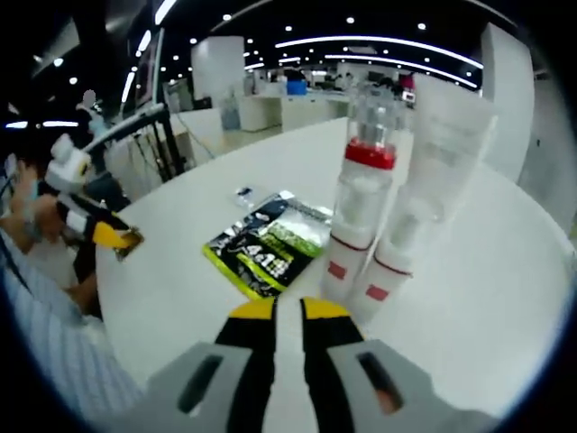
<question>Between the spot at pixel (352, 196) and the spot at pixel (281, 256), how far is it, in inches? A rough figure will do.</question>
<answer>5 in</answer>
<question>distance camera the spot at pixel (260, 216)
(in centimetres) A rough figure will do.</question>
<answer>27 cm</answer>
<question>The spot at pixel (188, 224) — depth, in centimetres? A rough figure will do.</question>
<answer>27 cm</answer>
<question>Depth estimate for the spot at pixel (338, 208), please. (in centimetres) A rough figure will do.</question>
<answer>11 cm</answer>
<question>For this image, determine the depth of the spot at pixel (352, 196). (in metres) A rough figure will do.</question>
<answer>0.10 m</answer>
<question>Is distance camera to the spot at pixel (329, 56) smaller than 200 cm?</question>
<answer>no</answer>
